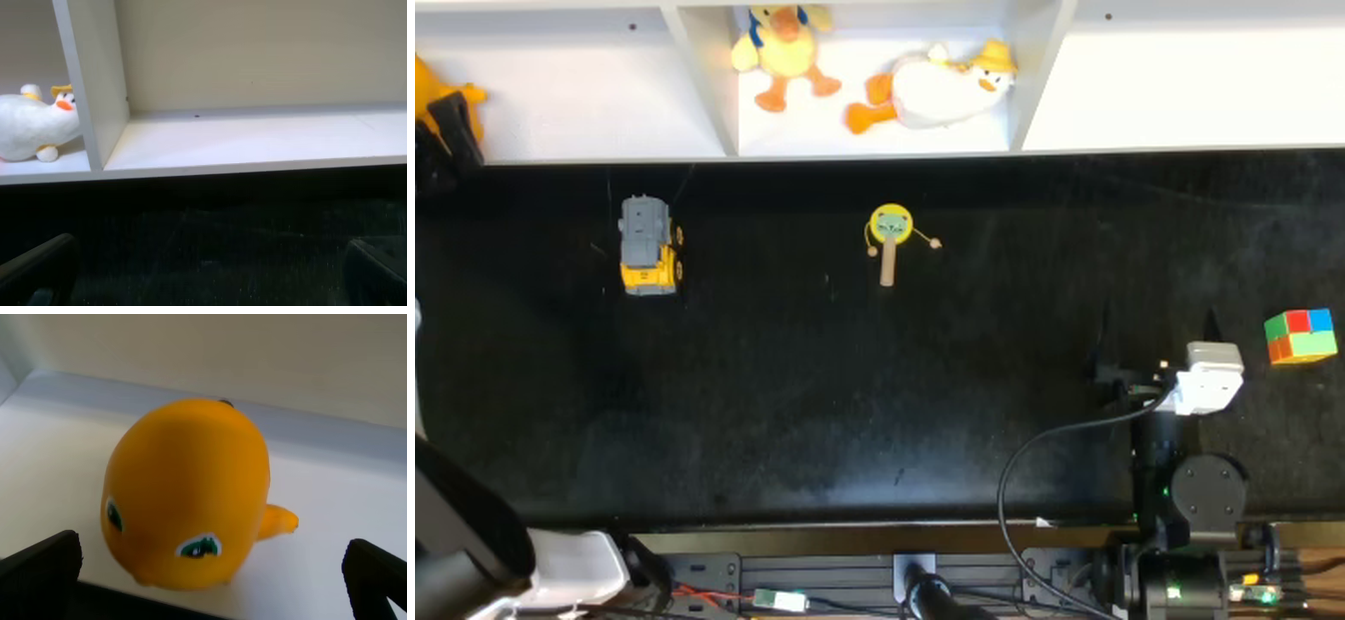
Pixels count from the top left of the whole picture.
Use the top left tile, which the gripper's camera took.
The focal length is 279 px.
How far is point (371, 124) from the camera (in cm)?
41.6
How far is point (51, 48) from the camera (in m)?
0.41
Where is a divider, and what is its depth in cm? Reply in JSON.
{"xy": [90, 85], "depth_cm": 28.1}
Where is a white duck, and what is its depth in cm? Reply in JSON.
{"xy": [26, 127], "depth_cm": 30.1}
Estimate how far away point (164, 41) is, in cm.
42.8
